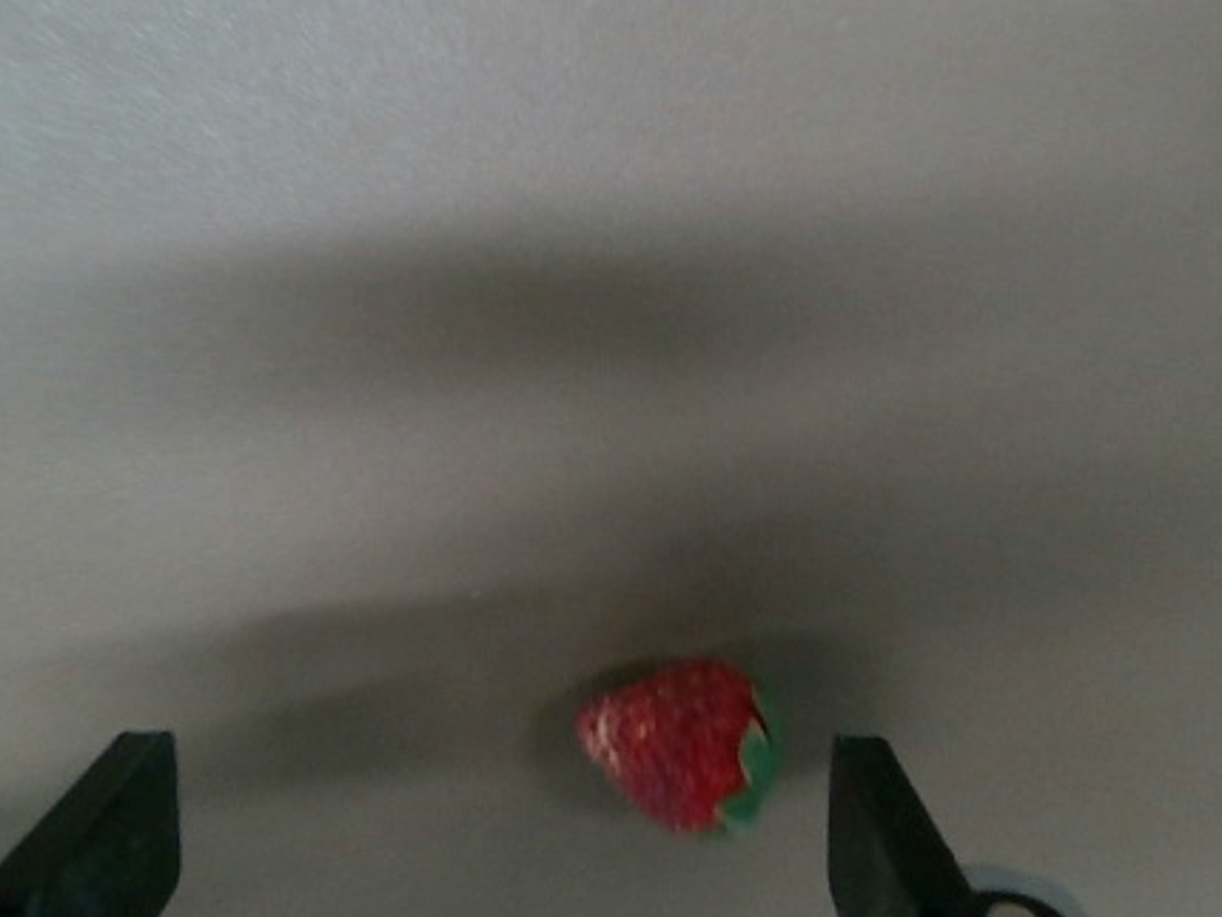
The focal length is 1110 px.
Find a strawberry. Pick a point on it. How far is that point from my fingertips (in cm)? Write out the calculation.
Where the fingertips would meet: at (506, 760), depth ≈ 16.4 cm
Strawberry: at (679, 744), depth ≈ 20.2 cm
Forward = object depth − fingertip depth = 20.2 − 16.4 = 3.8 cm
Right of the fingertips ≈ 2.9 cm
Down from the fingertips ≈ 1.2 cm
Total distance = √(forward² + right² + down²) = √(3.8² + 2.9² + 1.2²) = 4.9 cm
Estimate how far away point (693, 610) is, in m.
0.217
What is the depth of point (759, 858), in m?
0.229
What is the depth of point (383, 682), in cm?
21.0
